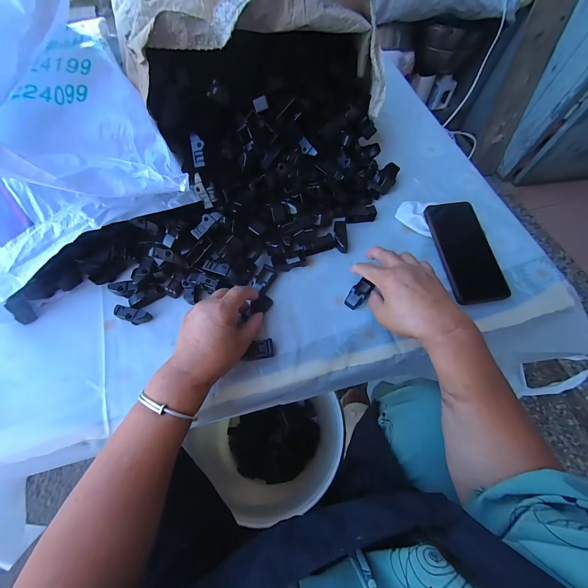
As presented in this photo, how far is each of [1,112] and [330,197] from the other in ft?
1.33

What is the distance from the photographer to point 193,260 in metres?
0.38

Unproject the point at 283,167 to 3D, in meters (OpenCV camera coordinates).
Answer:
(-0.017, -0.195, 0.414)

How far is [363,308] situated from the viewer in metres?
0.38

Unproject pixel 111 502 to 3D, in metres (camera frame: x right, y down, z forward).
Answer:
(-0.145, 0.166, 0.213)

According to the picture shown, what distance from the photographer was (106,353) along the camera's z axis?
1.124 ft

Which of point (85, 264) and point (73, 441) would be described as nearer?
point (73, 441)

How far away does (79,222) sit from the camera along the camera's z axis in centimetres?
32.8

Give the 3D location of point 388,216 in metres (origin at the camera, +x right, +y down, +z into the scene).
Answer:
(0.159, -0.130, 0.449)

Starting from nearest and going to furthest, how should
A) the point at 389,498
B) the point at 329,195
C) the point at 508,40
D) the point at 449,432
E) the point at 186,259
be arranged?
the point at 389,498
the point at 449,432
the point at 186,259
the point at 329,195
the point at 508,40

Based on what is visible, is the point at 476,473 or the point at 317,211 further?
the point at 317,211

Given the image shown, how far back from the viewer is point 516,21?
92.8 cm

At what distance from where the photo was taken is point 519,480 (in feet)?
0.78

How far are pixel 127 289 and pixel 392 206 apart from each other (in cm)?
43.2

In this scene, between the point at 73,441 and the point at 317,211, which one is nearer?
the point at 73,441

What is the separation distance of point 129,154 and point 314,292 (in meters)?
0.29

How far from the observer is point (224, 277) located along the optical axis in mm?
356

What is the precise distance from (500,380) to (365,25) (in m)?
0.49

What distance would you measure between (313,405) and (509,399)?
56.0 centimetres

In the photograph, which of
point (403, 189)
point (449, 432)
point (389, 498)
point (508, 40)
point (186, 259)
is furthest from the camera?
point (508, 40)

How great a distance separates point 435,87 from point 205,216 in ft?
4.57

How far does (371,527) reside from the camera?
218 millimetres

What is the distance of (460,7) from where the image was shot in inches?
33.79
